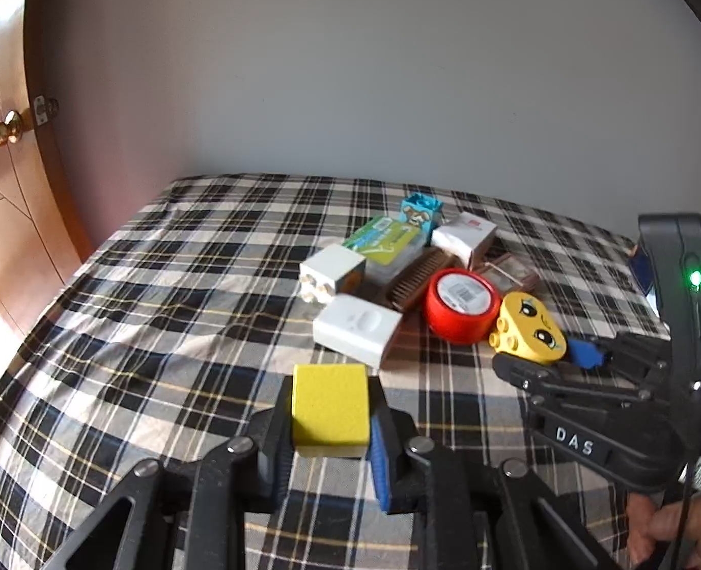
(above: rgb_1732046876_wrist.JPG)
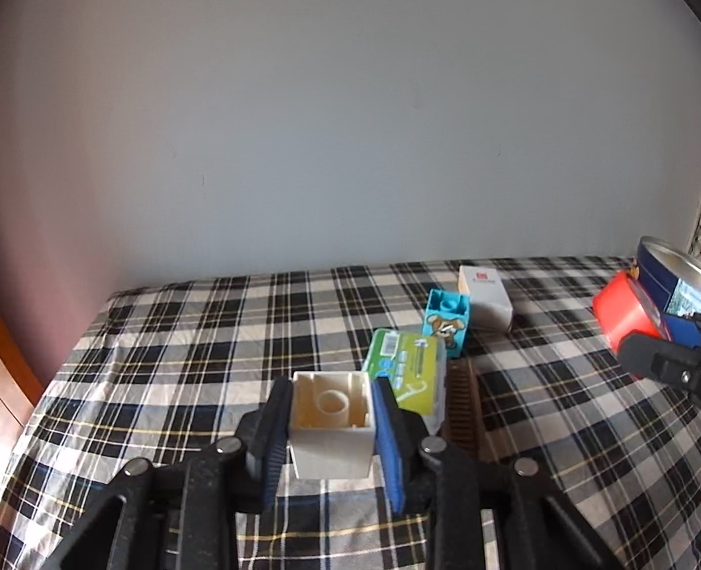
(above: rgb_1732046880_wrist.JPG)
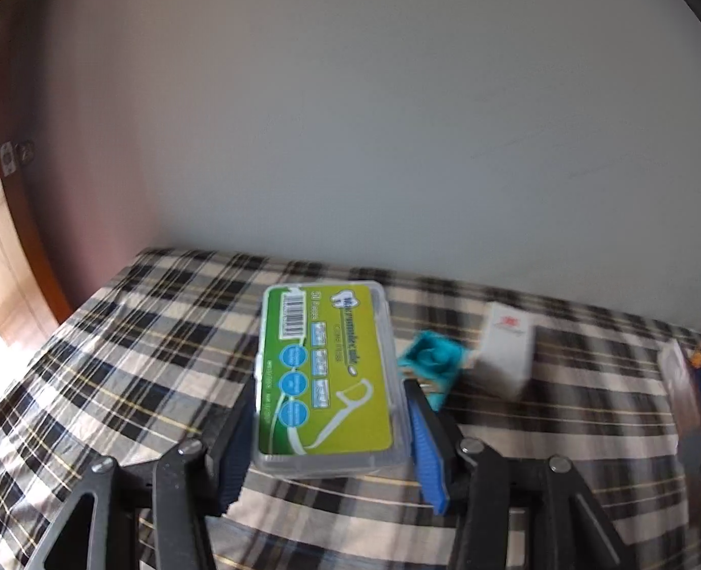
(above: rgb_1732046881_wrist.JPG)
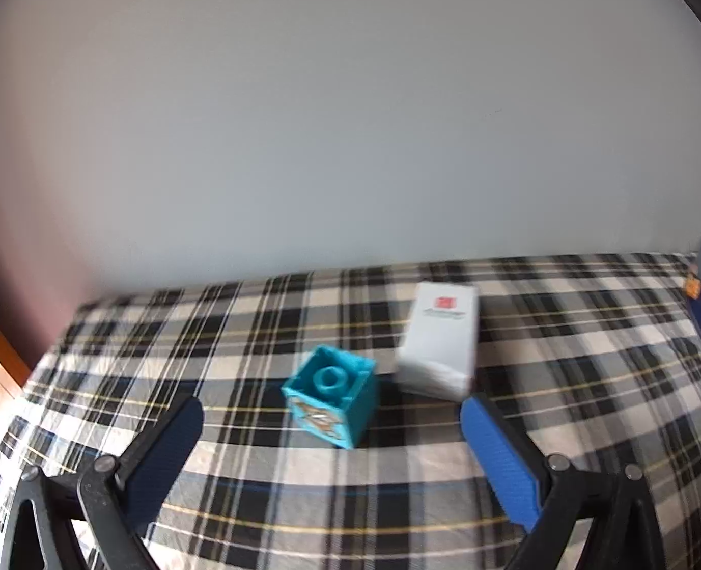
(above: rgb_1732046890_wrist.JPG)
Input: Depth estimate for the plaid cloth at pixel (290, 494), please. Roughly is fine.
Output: Approximately 5 in.
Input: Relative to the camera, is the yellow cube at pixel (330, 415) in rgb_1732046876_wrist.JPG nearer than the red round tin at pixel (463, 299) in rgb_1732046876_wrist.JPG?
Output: Yes.
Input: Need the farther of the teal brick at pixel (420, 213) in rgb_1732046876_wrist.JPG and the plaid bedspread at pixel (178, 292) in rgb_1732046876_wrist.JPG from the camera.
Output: The teal brick.
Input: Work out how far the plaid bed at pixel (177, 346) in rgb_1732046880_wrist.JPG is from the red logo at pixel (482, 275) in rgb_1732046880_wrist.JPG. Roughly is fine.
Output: Approximately 12 in.
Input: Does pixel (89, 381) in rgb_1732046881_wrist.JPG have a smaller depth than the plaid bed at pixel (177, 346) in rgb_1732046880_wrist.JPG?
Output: Yes.
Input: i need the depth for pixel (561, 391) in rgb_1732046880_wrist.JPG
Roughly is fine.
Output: Approximately 7 in.
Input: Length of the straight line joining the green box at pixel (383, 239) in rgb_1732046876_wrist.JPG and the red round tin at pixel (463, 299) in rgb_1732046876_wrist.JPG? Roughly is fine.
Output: Approximately 3 in.
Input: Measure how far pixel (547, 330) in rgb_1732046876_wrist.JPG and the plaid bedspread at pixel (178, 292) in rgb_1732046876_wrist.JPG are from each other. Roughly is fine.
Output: Approximately 11 in.
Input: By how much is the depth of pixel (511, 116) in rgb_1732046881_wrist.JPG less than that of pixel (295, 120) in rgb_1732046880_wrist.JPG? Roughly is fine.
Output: 3 in.
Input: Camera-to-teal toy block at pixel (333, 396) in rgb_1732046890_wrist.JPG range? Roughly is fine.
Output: Approximately 5 in.
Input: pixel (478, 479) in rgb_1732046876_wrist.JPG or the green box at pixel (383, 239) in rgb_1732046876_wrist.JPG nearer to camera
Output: Pixel (478, 479) in rgb_1732046876_wrist.JPG.
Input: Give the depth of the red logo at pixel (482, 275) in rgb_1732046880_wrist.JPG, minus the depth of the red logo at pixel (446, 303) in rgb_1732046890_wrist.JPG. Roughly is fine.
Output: 4 in.
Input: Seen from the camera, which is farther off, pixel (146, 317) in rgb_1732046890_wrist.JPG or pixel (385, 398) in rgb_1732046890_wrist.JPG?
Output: Pixel (146, 317) in rgb_1732046890_wrist.JPG.
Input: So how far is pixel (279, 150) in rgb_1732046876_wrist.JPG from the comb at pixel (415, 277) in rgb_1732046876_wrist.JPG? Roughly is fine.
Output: Approximately 12 in.
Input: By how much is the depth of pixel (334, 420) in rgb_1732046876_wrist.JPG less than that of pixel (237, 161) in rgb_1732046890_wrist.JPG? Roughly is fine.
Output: 6 in.
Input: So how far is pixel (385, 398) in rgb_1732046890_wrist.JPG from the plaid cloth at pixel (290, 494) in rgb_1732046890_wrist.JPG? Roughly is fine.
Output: Approximately 3 in.
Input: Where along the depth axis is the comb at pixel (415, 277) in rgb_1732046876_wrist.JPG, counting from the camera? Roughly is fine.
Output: Approximately 10 in.
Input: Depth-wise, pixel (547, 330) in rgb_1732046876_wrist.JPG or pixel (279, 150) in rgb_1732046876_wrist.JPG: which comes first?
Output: Pixel (547, 330) in rgb_1732046876_wrist.JPG.
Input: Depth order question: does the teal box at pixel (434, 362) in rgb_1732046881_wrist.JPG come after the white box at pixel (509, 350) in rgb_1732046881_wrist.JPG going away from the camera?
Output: No.
